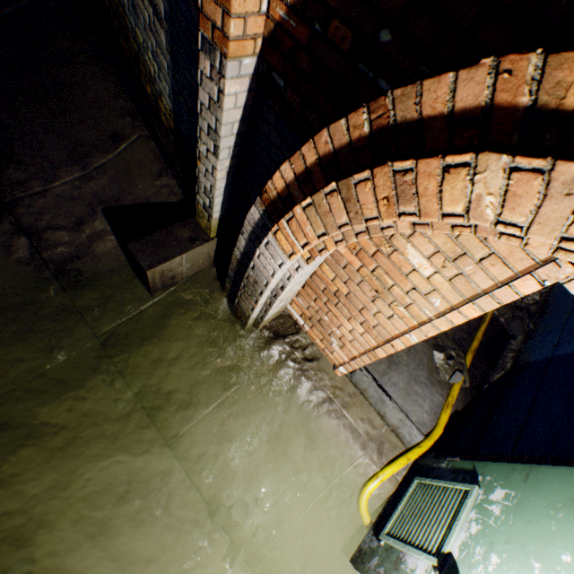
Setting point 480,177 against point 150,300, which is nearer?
point 480,177

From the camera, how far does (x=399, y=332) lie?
6.87 ft

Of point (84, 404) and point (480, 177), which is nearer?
point (480, 177)

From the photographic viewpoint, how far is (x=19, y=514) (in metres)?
2.21

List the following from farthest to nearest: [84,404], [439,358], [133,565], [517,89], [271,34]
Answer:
[439,358] > [84,404] > [133,565] > [271,34] > [517,89]

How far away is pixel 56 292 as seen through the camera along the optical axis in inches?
108

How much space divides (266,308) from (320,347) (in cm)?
84

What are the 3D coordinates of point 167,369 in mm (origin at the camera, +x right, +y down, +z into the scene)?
(-1186, 821, 2842)

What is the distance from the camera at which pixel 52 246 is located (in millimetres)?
2670

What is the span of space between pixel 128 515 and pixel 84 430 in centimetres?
81

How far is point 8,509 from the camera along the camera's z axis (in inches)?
86.7

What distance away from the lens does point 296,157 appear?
140cm

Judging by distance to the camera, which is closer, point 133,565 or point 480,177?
point 480,177

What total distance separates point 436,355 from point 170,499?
10.4 ft

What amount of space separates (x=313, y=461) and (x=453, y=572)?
1.29 m

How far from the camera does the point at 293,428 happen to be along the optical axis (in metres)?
2.80

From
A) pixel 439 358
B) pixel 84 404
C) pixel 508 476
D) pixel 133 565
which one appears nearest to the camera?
pixel 508 476

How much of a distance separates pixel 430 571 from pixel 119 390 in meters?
2.79

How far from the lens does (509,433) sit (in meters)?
2.72

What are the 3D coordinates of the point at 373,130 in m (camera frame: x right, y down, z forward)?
(0.32, -0.58, 1.06)

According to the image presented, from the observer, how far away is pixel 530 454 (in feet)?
7.80

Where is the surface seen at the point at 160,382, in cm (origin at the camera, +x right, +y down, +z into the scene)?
(-123, 92, 278)

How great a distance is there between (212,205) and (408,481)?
3019 millimetres
